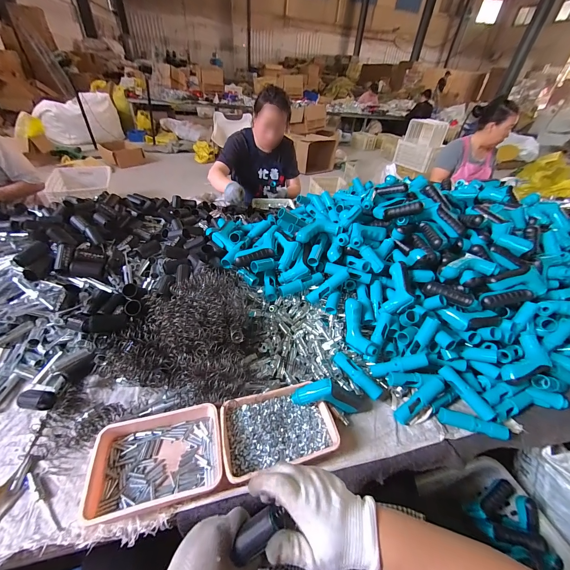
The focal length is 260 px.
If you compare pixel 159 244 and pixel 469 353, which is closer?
pixel 469 353

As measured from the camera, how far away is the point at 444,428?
54.4 centimetres

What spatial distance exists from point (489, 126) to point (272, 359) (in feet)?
7.170

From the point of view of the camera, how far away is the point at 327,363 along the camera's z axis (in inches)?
23.56

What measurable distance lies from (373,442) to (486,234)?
61.1 cm

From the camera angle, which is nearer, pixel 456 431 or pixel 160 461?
pixel 160 461

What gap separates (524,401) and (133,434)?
81.9 centimetres

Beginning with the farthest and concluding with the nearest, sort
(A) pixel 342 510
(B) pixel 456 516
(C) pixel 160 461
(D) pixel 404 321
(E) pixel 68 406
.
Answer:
1. (B) pixel 456 516
2. (D) pixel 404 321
3. (E) pixel 68 406
4. (C) pixel 160 461
5. (A) pixel 342 510

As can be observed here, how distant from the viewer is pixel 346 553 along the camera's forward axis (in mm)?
278

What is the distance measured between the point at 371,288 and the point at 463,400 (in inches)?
12.37

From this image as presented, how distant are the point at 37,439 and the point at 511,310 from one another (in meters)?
1.057

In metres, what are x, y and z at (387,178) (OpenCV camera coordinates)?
(0.410, -0.425, 1.060)

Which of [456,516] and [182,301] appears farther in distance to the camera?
[456,516]

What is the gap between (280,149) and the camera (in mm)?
1485

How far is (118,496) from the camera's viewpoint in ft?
1.365

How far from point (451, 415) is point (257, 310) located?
47.7 centimetres

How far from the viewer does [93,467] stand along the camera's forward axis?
16.51 inches

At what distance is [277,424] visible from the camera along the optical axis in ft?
1.663

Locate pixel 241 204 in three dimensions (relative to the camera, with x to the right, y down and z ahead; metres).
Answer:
(-0.187, -0.343, 1.128)

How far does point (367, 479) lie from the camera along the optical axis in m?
0.484

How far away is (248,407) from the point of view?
52.4cm

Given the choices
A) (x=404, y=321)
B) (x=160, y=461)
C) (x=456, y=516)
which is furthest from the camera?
(x=456, y=516)

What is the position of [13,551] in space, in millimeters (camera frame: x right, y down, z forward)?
(-375, 369, 366)
